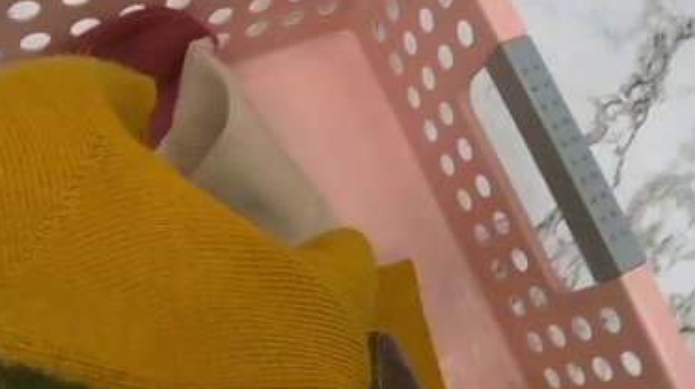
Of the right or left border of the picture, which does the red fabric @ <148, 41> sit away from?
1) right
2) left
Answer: 1
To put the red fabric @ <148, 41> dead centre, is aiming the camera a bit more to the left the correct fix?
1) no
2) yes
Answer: 2
